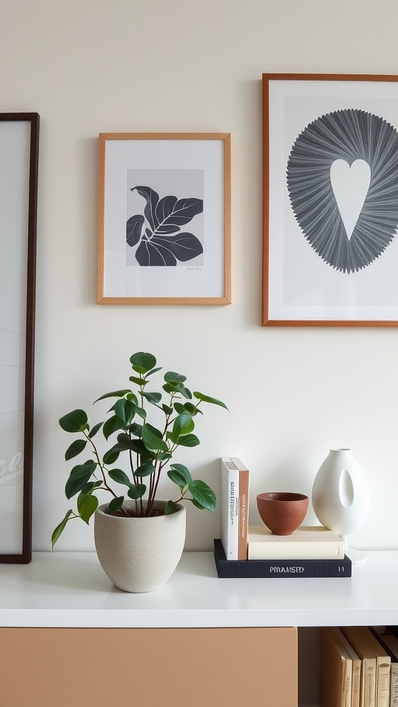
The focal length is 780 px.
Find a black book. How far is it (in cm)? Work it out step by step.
Pixel: (279, 567)
Edges: (215, 565), (351, 570)
Apparent span = sqrt((351 - 215)**2 + (570 - 565)**2) = 136 px
True span ~ 25.2 cm
Distance = focal length * true span / apparent span = 780 * 25.2 / 136 = 144.5 cm
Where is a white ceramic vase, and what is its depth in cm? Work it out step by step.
Pixel: (340, 496)
Edges: (336, 449), (353, 560)
Apparent span = sqrt((353 - 336)**2 + (560 - 449)**2) = 112 px
True span ~ 22.0 cm
Distance = focal length * true span / apparent span = 780 * 22.0 / 112 = 153.2 cm
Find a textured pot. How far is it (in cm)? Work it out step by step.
Pixel: (139, 547)
Edges: (97, 552), (184, 541)
Apparent span = sqrt((184 - 97)**2 + (552 - 541)**2) = 88 px
True span ~ 15.3 cm
Distance = focal length * true span / apparent span = 780 * 15.3 / 88 = 135.6 cm
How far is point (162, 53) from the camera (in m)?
1.64
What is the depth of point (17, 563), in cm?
154.5
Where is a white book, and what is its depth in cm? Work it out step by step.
Pixel: (229, 507)
Edges: (229, 457), (230, 559)
Apparent span = sqrt((230 - 229)**2 + (559 - 457)**2) = 102 px
True span ~ 19.1 cm
Distance = focal length * true span / apparent span = 780 * 19.1 / 102 = 146.1 cm
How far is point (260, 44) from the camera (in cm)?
164.0
